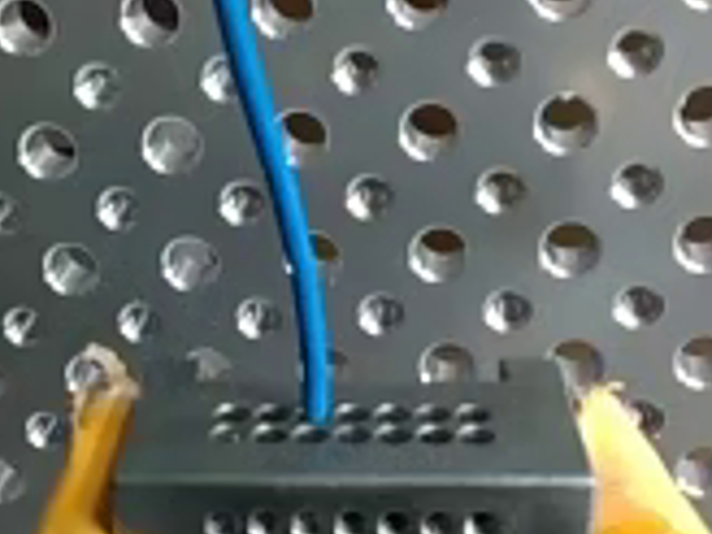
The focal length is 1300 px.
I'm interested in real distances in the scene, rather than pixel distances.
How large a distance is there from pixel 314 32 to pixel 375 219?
3.1cm

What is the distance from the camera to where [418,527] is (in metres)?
0.11

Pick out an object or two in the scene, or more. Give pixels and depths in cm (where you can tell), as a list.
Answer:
- cable (267,141)
- connector (353,471): 10.9 cm

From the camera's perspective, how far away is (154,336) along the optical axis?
21.5 cm

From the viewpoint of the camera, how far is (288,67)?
194 millimetres

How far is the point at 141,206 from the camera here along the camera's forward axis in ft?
0.67

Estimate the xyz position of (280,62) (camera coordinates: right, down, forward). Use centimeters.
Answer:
(-1.1, -3.0, 19.3)

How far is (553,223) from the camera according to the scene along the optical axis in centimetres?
19.9

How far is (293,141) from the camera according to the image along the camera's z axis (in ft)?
0.66

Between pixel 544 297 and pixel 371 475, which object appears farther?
pixel 544 297

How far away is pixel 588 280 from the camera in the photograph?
202mm

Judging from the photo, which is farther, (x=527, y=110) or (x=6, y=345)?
(x=6, y=345)

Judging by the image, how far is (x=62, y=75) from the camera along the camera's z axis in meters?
0.20

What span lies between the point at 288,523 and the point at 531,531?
0.066ft

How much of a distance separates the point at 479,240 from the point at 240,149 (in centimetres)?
3.9

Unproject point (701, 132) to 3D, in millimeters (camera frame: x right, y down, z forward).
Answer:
(51, -20, 193)

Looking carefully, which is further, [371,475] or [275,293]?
[275,293]
